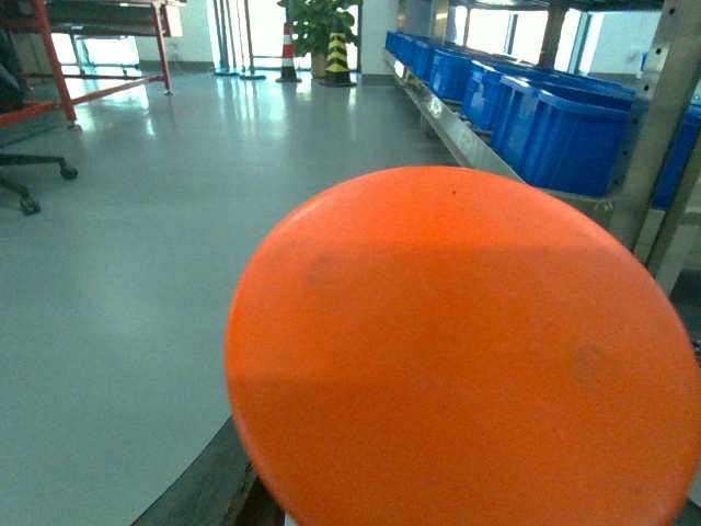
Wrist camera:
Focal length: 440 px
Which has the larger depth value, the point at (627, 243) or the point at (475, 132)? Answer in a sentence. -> My answer is the point at (475, 132).
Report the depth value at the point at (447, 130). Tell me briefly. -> Close to 1.391 m.
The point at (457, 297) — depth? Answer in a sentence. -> I'd estimate 0.071 m.
